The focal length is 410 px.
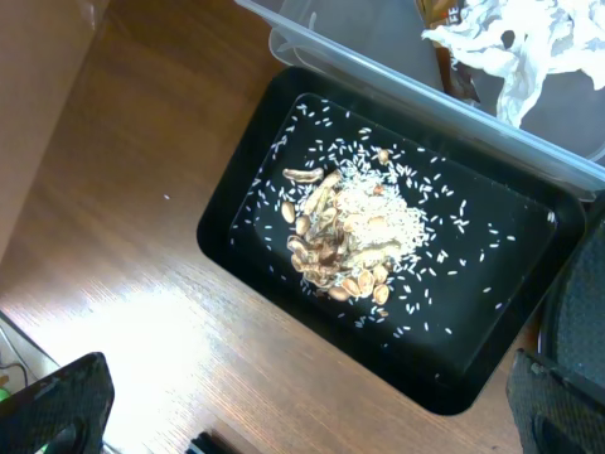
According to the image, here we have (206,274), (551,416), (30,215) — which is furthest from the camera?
(30,215)

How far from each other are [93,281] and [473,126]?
43.6cm

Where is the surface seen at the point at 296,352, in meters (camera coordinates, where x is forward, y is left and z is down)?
(0.388, 0.005, 0.119)

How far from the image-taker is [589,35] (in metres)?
0.273

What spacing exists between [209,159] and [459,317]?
0.933 feet

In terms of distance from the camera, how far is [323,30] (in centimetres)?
38.6

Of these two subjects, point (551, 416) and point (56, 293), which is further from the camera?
point (56, 293)

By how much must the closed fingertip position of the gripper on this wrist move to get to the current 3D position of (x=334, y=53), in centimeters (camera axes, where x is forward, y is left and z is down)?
(18.5, -2.0, -15.3)

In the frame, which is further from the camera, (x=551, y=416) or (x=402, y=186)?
(x=402, y=186)

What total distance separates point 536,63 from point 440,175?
10.6 cm

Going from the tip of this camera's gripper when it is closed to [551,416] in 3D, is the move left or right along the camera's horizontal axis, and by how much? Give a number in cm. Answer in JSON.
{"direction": "right", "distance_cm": 4.7}

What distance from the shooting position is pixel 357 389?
366 mm

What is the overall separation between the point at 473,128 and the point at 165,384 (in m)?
0.390

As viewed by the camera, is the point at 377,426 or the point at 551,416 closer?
the point at 551,416

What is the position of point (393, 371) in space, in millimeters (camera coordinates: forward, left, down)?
(345, -78, 123)

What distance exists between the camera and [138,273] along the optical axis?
0.459m

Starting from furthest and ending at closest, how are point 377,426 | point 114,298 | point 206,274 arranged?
point 114,298
point 206,274
point 377,426

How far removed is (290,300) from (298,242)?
0.179 feet

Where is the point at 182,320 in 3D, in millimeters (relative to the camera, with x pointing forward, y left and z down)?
(436, 127, 99)

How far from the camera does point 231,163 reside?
37.7 cm

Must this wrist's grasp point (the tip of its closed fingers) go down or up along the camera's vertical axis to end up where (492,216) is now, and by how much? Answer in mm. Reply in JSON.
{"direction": "up", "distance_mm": 43}

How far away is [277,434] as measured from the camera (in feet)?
1.286

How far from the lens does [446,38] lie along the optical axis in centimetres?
30.2

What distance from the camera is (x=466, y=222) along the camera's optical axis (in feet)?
1.093

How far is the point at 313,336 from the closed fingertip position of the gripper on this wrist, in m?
0.295

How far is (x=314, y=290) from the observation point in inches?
14.86

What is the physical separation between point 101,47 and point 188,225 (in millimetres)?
246
